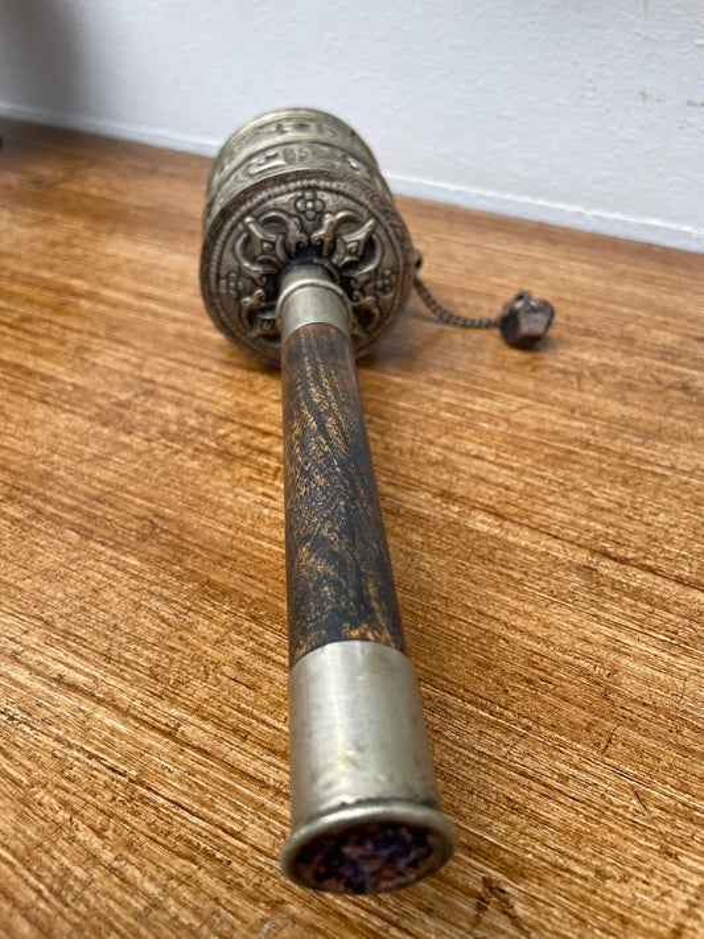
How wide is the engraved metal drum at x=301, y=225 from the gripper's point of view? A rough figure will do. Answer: 8 centimetres
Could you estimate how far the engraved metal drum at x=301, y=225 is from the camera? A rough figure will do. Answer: 37 centimetres
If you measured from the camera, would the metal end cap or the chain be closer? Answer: the metal end cap
